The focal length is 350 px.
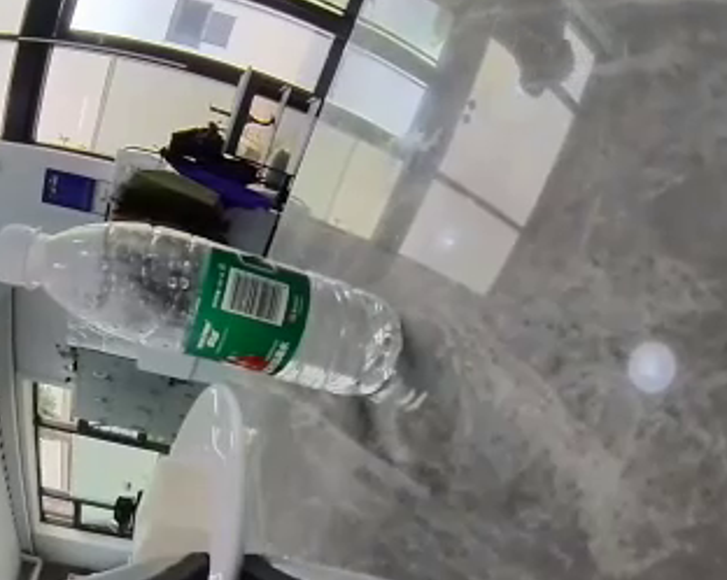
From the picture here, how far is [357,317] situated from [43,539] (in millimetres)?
5992

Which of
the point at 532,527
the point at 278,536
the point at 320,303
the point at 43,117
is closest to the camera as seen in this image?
the point at 532,527

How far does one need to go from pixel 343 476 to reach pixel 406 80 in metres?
0.309

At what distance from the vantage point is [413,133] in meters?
0.271

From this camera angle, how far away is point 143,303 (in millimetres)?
137

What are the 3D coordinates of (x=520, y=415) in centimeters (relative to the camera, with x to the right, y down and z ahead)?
(6.2, 4.4, 13.3)

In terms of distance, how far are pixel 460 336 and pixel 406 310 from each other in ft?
0.155

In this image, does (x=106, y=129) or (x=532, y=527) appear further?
(x=106, y=129)

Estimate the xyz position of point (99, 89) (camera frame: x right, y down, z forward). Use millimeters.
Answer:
(-1992, -1872, 2353)

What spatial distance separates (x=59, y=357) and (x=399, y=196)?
3.817 meters

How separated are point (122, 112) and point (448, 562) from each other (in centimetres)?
351.6

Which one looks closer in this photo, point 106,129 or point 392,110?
point 392,110

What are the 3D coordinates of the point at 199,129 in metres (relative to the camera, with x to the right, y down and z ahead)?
(-1.108, -1.257, 2.425)

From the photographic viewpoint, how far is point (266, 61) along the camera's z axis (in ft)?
9.351

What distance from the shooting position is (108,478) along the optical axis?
315.5 cm

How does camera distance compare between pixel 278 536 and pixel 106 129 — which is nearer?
pixel 278 536

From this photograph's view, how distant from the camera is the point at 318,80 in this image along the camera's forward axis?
3.049 metres

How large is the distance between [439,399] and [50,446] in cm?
484.7

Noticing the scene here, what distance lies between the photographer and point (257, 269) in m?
0.169

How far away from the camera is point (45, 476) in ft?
9.144

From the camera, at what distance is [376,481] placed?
179 millimetres

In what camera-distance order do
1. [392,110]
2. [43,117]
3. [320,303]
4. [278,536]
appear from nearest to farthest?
1. [320,303]
2. [278,536]
3. [392,110]
4. [43,117]

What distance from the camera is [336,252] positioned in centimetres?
33.1
